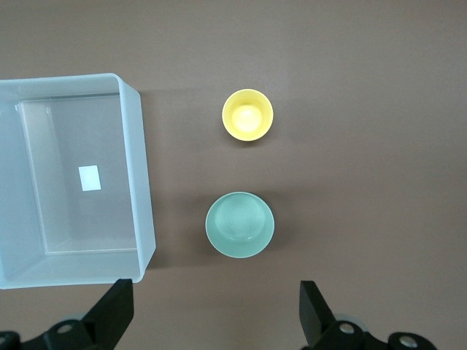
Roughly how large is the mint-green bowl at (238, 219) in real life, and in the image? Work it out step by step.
Actual size ≈ 12.1 cm
Opposite edges: (206, 224), (273, 224)
Size in pixels = 273 - 206 = 67 px
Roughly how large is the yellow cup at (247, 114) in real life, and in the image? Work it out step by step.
Actual size ≈ 8.6 cm
Opposite edges: (229, 133), (266, 96)
Size in pixels = √((266 - 229)² + (133 - 96)²) = 52 px
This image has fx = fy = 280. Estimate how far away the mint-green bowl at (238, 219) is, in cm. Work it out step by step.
Depth = focal length · actual size / size in pixels = 280 · 12.1 / 67 = 50.6 cm
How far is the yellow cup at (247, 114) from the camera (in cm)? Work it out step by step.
Depth = focal length · actual size / size in pixels = 280 · 8.6 / 52 = 46.3 cm
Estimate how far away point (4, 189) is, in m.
0.47
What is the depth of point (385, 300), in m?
0.56
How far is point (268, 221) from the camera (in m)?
0.52
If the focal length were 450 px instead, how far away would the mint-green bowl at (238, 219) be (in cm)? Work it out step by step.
Depth = focal length · actual size / size in pixels = 450 · 12.1 / 67 = 81.3 cm
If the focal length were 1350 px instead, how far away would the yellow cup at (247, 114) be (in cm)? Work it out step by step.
Depth = focal length · actual size / size in pixels = 1350 · 8.6 / 52 = 223.3 cm
